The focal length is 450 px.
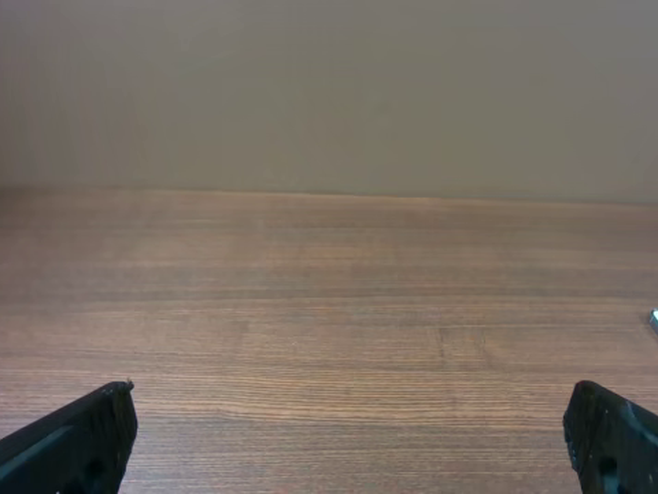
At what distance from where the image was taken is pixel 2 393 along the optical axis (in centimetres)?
32.1

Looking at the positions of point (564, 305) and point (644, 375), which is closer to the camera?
point (644, 375)

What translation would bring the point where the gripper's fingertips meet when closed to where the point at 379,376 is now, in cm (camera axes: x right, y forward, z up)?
(3.3, 23.7, -6.3)

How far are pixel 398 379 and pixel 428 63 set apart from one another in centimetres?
39.7

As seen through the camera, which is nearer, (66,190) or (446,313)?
(446,313)

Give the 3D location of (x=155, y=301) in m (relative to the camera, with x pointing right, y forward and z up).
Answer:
(-0.157, 0.414, -0.049)

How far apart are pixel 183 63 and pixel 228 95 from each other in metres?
0.06

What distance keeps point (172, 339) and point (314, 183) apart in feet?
1.08

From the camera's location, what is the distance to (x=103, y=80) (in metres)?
0.58

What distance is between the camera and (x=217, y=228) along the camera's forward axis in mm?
539

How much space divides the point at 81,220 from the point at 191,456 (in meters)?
0.39

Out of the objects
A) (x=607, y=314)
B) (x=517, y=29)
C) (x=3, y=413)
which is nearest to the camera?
(x=3, y=413)

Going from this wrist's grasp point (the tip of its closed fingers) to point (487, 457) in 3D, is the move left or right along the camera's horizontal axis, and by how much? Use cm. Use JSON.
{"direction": "right", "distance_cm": 9.5}

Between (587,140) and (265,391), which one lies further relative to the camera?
(587,140)

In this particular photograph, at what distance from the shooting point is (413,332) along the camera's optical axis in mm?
375

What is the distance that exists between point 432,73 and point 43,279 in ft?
1.60

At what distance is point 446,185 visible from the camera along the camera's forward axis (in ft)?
2.04

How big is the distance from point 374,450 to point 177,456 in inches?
4.80

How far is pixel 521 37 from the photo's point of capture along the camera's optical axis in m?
0.52

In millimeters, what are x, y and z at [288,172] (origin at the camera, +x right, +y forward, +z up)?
(-55, 628, 105)

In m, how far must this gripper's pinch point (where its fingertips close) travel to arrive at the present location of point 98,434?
0.05

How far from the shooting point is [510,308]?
403mm

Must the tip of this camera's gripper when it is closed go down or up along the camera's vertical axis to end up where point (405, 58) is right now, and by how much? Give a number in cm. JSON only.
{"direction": "up", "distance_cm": 26.6}

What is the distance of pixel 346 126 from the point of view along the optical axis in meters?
0.59

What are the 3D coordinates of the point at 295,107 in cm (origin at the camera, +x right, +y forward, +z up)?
(-4.3, 58.3, 18.1)

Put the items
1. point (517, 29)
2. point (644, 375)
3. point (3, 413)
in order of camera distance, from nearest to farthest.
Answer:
point (3, 413) → point (644, 375) → point (517, 29)

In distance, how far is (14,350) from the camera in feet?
1.17
